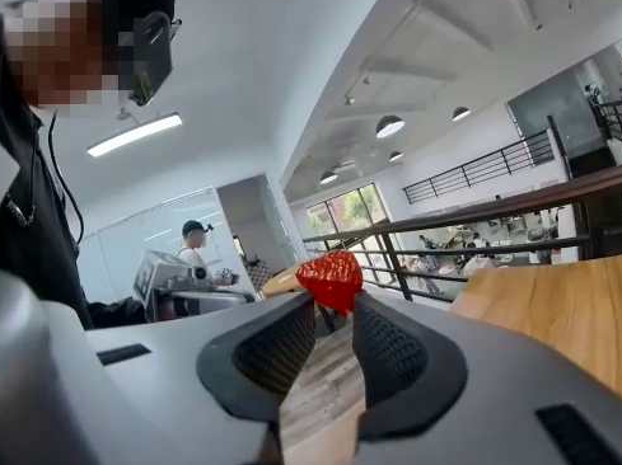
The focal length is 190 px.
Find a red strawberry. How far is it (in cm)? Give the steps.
Pixel: (331, 277)
Edges: (321, 257), (348, 313)
Span in pixels = sqrt((348 - 321)^2 + (313 - 257)^2) = 62 px
Real span ≈ 3.6 cm
Depth = focal length * real span / span in pixels = 190 * 3.6 / 62 = 11.0 cm
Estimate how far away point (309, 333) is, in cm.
9.4
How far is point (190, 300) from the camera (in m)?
0.189
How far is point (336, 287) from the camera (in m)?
0.102
